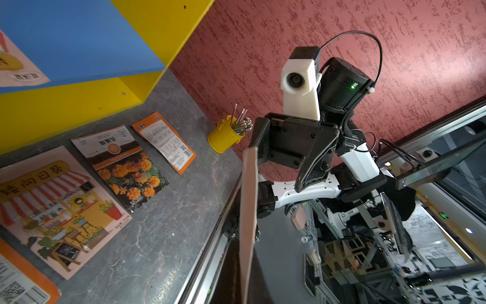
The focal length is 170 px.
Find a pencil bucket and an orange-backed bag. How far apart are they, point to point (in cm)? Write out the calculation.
Pencil bucket: pixel (223, 137), depth ≈ 63.5 cm
Orange-backed bag: pixel (154, 129), depth ≈ 48.8 cm
Difference in the image plane ≈ 18.3 cm
Depth difference = 63.5 - 48.8 = 14.7 cm
Total distance = sqrt(difference in the image plane^2 + depth difference^2) = sqrt(18.3^2 + 14.7^2) = 23.5 cm
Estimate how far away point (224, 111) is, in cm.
79.3
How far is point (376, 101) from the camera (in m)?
0.628
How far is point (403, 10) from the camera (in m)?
0.521
